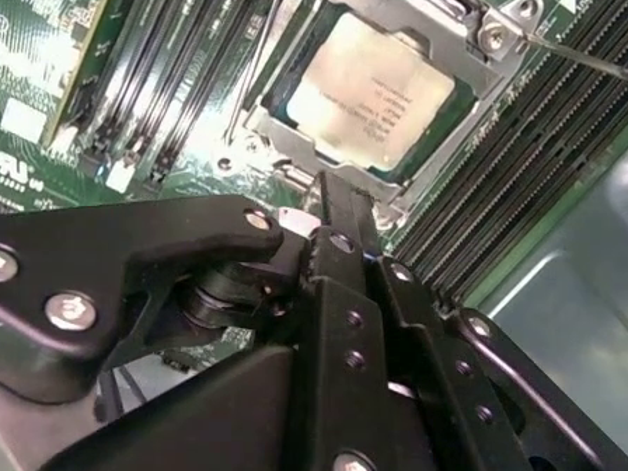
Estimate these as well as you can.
Query: Compute the depth of the point at <51, 231> in camera coordinates. Answer in centimeters. Tell me briefly.
Result: That's 8.0cm.
Query: Which is nearer to us in this shot, the point at <338, 295> or the point at <20, 417>? Tell me briefly.
Result: The point at <20, 417> is closer to the camera.
Query: What is the depth value of the point at <524, 457> (centimeters)? Tell me briefly.
Result: 8.3cm or so.
Query: Now find how far the point at <338, 295> is from the point at <524, 457>. Answer in centimeters. Tell me briefly.
Result: I'd say 3.9cm.
